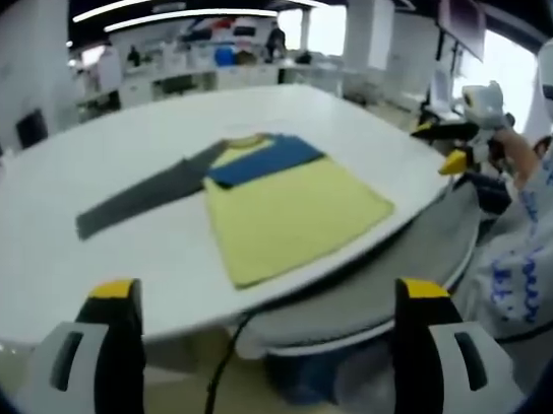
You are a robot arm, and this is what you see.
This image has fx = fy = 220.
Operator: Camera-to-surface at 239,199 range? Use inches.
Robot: 16.9in
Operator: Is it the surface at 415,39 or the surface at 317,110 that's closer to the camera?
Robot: The surface at 317,110
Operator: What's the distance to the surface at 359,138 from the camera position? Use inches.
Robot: 27.9in
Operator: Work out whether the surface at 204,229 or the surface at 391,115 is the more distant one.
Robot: The surface at 391,115
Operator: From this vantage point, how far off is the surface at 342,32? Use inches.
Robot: 156.6in
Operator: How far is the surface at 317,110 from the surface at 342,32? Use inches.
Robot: 205.1in
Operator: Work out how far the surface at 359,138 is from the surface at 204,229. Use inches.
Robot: 24.2in
